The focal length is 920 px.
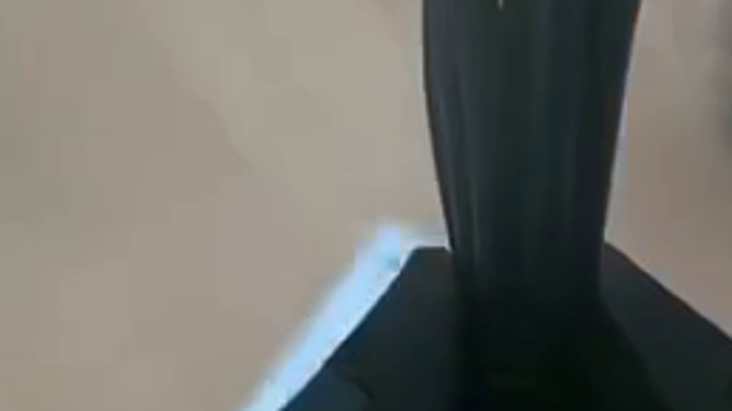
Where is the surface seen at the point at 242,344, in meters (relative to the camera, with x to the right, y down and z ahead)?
(-0.040, 0.044, 0.303)

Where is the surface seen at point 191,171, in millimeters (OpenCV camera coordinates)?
(-59, -12, 314)

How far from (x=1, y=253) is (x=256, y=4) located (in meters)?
0.123

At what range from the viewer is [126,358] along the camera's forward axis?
310mm

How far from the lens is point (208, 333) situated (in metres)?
0.306

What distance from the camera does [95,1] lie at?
0.330 metres

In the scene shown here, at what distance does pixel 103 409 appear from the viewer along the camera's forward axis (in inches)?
12.15

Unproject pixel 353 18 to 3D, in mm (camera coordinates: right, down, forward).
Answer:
(-4, -64, 312)

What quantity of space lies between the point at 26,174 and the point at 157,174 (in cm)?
4.8

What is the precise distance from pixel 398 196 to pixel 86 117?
114 mm

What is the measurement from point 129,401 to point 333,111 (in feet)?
0.379

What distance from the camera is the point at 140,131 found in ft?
1.049

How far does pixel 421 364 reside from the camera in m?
0.074

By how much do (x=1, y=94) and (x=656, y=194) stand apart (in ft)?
0.748

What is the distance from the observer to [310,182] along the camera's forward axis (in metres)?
0.306

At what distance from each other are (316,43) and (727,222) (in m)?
0.145

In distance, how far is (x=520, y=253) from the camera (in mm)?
80

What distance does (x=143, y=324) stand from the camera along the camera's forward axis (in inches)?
12.20
